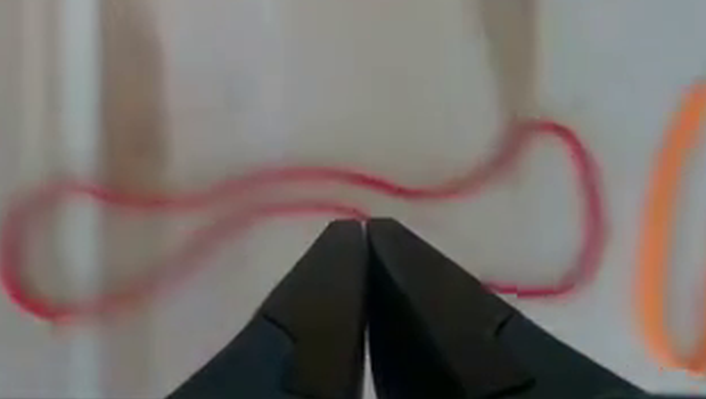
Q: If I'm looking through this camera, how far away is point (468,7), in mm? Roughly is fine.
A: 195 millimetres
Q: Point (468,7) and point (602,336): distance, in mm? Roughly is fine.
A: 92 millimetres
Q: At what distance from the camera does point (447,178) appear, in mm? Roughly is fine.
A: 190 millimetres
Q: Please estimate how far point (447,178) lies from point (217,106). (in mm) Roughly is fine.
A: 61 millimetres
